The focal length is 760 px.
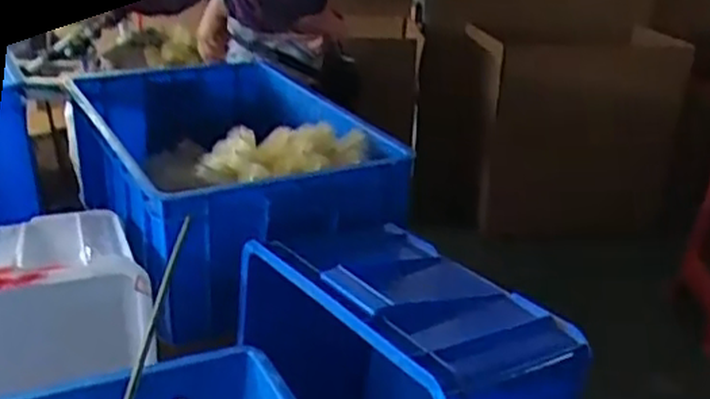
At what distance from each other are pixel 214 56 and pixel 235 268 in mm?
655

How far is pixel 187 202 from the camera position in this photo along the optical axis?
0.942m

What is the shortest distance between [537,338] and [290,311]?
28.5 cm

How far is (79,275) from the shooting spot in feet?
2.926

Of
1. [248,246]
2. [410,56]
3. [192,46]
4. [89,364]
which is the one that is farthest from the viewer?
[410,56]

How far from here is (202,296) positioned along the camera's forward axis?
3.293 ft

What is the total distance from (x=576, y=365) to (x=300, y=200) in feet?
1.325

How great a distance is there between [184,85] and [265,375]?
0.665 m

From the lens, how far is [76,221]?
1.052 m

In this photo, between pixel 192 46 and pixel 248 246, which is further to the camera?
pixel 192 46

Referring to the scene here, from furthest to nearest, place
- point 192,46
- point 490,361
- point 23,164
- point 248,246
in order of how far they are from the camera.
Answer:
point 192,46 → point 23,164 → point 248,246 → point 490,361

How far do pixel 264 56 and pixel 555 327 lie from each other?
3.015ft

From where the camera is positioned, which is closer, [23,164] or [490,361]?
[490,361]

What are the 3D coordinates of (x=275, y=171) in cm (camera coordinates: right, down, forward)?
(-11.7, -4.2, 111.2)

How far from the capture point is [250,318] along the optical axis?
3.063 feet

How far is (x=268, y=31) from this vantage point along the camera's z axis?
1441 millimetres

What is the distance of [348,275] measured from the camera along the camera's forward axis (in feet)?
2.878

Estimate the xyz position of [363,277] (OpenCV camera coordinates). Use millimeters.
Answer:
(9, 91, 880)

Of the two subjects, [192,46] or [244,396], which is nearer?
[244,396]

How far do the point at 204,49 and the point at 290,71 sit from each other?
17.7 cm

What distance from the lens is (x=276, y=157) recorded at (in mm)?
1113

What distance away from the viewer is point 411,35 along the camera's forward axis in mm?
1867

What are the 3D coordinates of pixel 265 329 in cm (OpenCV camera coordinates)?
(-10.7, 15.5, 90.8)
